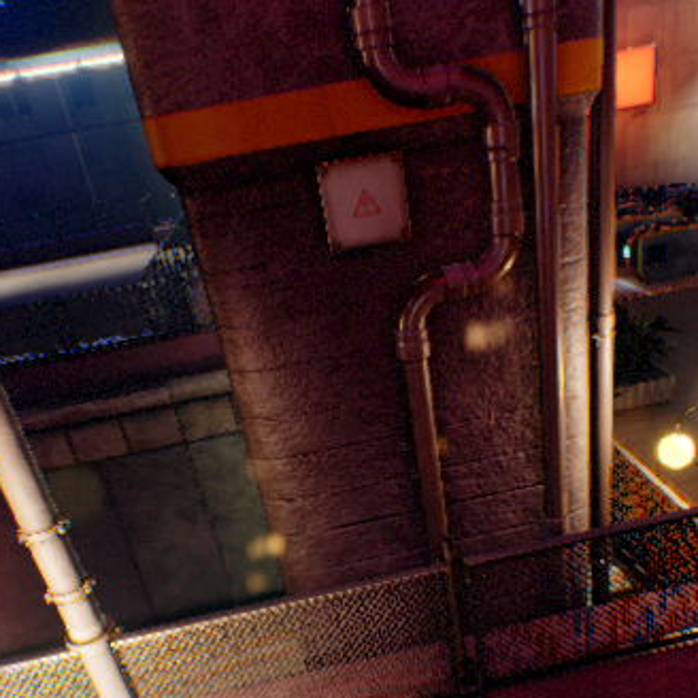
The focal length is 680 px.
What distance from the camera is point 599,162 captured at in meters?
5.79

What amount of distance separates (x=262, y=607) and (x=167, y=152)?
10.3 feet

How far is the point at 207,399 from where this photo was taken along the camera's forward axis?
1498cm

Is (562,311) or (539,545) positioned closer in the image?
(539,545)

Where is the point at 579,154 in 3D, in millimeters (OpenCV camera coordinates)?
(1742, -1408, 5378)

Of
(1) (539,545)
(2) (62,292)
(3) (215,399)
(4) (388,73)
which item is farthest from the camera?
(2) (62,292)

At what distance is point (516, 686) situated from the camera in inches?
192

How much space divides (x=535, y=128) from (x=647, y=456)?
5686 millimetres

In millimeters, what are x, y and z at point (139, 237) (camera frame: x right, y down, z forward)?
(-10375, -5216, 35394)

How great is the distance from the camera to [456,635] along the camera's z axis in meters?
4.63

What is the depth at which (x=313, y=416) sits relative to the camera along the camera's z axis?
5634 millimetres

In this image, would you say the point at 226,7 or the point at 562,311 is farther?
the point at 562,311

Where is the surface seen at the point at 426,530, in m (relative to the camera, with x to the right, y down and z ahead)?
(0.69, 1.63, 5.80)

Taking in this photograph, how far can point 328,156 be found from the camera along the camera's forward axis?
16.6 ft

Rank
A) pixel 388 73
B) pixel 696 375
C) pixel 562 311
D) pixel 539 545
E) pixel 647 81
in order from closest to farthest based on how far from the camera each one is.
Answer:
pixel 539 545 → pixel 388 73 → pixel 562 311 → pixel 696 375 → pixel 647 81

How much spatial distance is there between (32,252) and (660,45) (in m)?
28.4

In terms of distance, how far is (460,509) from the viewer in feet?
20.0

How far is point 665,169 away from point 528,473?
20503 millimetres

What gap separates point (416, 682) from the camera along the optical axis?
14.8ft

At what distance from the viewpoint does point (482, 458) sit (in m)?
5.96

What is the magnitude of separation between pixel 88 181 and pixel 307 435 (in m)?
43.1

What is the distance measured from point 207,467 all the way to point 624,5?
18117mm

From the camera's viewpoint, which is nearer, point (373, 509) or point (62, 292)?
point (373, 509)
